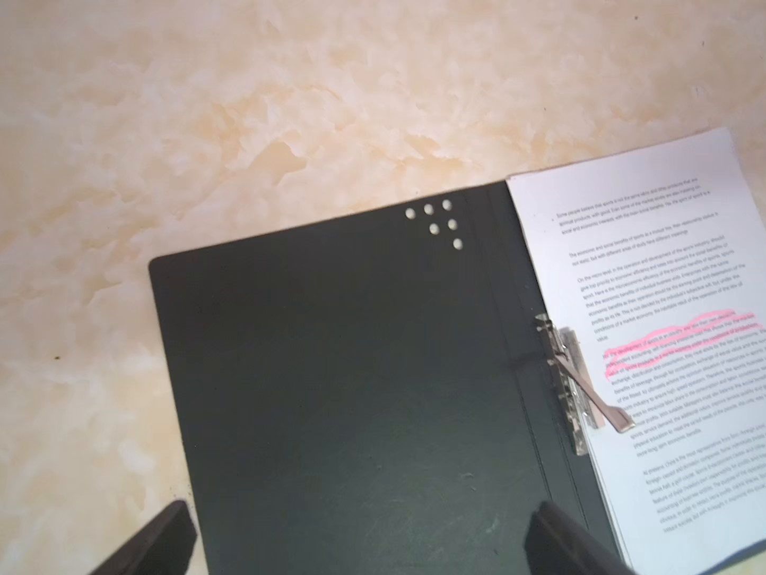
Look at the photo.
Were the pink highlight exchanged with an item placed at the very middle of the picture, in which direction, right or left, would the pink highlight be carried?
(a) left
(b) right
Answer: a
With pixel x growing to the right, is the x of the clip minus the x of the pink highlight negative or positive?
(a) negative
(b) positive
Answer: a
